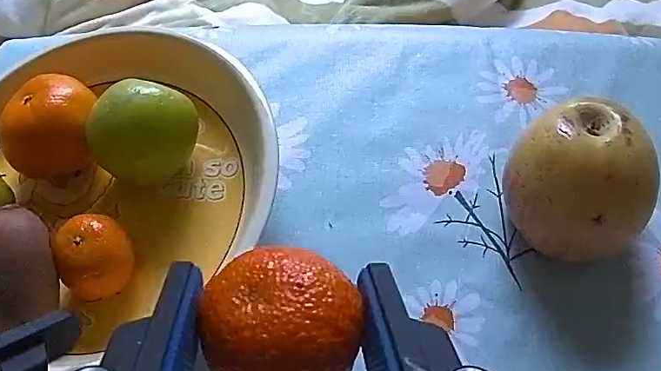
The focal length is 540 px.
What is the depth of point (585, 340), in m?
0.19
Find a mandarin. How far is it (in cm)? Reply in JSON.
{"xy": [281, 324], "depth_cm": 9.7}
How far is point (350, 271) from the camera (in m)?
0.23
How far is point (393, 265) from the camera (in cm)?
22.8
